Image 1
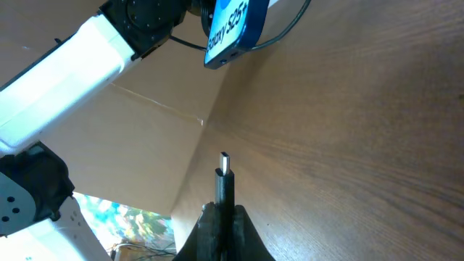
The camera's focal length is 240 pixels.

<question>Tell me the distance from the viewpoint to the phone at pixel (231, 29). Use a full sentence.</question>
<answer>From the viewpoint of this photo, the phone at pixel (231, 29) is 103 millimeters away.</answer>
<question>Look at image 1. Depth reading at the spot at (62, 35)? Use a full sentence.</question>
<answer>Along the camera's viewing axis, the spot at (62, 35) is 740 millimeters out.</answer>
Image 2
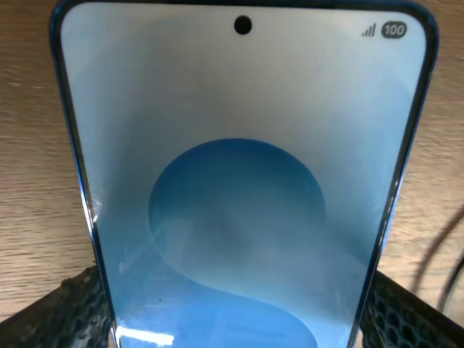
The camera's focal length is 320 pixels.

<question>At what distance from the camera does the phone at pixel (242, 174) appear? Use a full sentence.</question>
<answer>The phone at pixel (242, 174) appears at a camera distance of 68 millimeters.</answer>
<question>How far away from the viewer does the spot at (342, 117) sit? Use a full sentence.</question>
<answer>The distance from the camera to the spot at (342, 117) comes out to 62 millimeters.</answer>
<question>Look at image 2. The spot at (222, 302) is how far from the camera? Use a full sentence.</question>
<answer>From where the picture was taken, the spot at (222, 302) is about 83 millimeters away.</answer>
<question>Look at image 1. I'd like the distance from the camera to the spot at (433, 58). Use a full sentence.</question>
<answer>Along the camera's viewing axis, the spot at (433, 58) is 226 millimeters out.</answer>
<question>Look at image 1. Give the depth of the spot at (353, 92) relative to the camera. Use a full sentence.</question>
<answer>The estimated depth of the spot at (353, 92) from the camera is 301 millimeters.</answer>
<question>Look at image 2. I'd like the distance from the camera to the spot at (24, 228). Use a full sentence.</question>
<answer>The range from the camera to the spot at (24, 228) is 138 millimeters.</answer>
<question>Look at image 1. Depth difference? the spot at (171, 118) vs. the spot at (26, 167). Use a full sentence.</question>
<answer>The depth of the spot at (171, 118) minus the depth of the spot at (26, 167) comes out to 642 millimeters.</answer>
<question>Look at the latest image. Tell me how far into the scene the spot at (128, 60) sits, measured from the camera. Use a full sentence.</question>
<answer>Relative to the camera, the spot at (128, 60) sits at a depth of 60 millimeters.</answer>
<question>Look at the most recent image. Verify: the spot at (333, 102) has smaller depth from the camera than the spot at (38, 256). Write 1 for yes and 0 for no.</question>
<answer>1</answer>
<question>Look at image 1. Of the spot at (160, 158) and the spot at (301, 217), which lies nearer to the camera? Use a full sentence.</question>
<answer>Measured from the camera, the closer of the spot at (160, 158) and the spot at (301, 217) is the spot at (301, 217).</answer>
